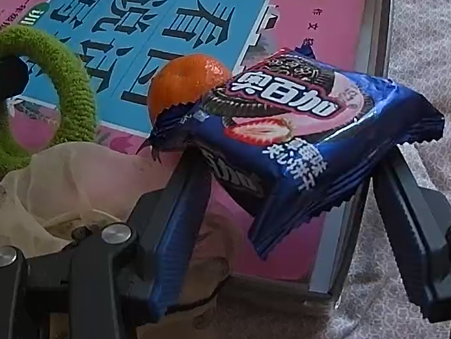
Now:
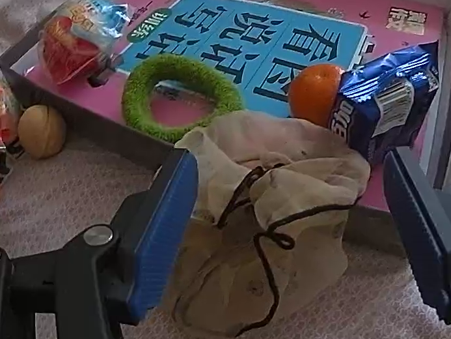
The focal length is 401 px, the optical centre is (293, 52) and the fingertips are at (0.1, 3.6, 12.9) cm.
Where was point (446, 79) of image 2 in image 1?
[371, 54]
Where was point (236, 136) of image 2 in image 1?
[54, 185]
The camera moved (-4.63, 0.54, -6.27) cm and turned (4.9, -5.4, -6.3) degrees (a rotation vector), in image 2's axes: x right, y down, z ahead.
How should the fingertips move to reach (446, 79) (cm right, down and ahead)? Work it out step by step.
Match in image 1: (371, 54)
Lens distortion: too large to triangulate
Depth ≈ 25.1 cm
Right of the camera ≈ 10.1 cm
Down from the camera ≈ 1.8 cm
From the fingertips = (right, down, depth) - fingertips = (10.1, 1.8, 25.1) - (0.1, 3.6, 12.9) = (10.0, -1.8, 12.2) cm
Between the fingers? no
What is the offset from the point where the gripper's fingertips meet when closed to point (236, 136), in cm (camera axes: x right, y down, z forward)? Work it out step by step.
Match in image 1: (54, 185)
Lens distortion: too large to triangulate
Depth ≈ 16.8 cm
Right of the camera = (x - centre x) × depth / focal length = (236 - 293) × 16.8 / 401 = -2.4 cm
Down from the camera = (y - centre y) × depth / focal length = (136 - 52) × 16.8 / 401 = 3.5 cm
From the fingertips = (right, down, depth) - fingertips = (-2.4, 3.5, 16.8) - (0.1, 3.6, 12.9) = (-2.5, -0.1, 3.9) cm
Between the fingers? no
